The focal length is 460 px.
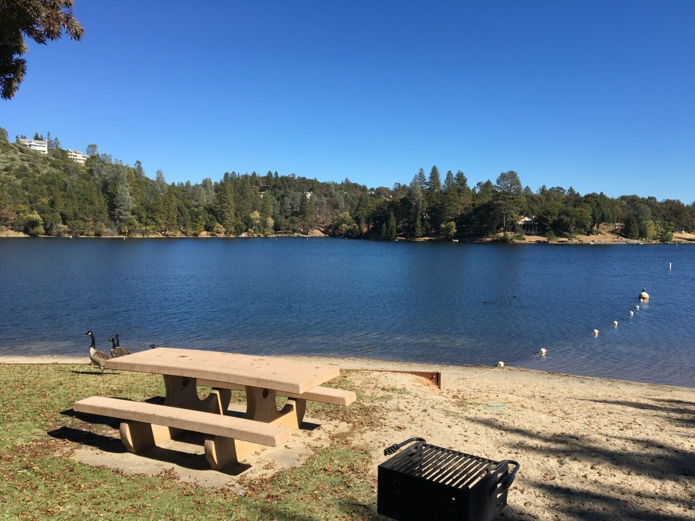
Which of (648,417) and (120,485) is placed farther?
(648,417)

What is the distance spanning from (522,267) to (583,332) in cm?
3674

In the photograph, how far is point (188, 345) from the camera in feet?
64.9

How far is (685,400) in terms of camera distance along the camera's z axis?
11.5m

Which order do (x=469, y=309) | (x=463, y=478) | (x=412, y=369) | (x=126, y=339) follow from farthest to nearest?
(x=469, y=309)
(x=126, y=339)
(x=412, y=369)
(x=463, y=478)

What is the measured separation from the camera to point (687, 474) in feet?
19.8

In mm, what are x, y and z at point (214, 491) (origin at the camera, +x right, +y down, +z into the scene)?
(-1478, 2564, 5074)

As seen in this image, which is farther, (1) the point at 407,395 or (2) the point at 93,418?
(1) the point at 407,395

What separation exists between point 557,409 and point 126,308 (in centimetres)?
2579

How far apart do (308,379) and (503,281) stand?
143 ft

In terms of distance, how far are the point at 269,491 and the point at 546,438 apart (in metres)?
4.56

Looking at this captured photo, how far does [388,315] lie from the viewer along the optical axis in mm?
27609

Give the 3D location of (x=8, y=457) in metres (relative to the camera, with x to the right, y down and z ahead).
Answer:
(-4.11, 2.39, 5.56)

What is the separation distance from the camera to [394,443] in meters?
6.69

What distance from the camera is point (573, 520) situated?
476cm

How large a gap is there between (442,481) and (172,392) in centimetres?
503

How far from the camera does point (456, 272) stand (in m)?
52.6

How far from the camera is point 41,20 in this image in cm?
670

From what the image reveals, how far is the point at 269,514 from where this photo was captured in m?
4.53

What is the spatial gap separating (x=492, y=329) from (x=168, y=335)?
16388mm

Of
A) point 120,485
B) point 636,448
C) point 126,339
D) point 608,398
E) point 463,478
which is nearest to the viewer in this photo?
point 463,478

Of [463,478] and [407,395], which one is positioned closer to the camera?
[463,478]

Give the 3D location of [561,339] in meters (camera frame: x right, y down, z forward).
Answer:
(10.46, 3.85, 22.38)
